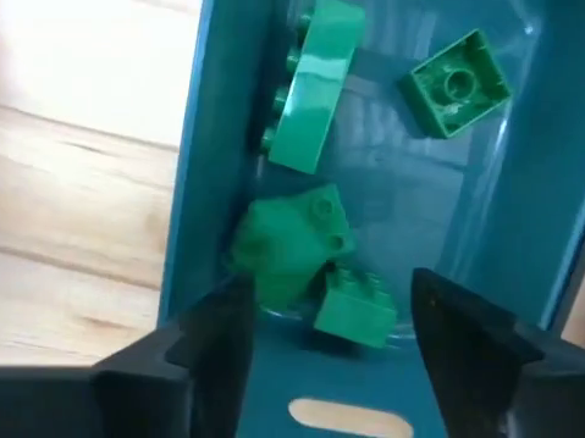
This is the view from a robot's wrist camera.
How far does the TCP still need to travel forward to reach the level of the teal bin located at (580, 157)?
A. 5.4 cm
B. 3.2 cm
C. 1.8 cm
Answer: A.
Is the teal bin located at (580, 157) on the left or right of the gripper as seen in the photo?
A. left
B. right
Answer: B.
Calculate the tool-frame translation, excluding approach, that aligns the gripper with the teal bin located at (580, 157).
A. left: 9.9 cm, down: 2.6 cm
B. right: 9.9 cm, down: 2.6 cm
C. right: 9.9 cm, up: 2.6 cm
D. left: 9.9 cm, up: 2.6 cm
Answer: C.
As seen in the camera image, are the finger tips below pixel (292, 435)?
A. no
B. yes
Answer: A.
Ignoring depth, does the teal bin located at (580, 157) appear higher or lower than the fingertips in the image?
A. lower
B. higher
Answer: B.
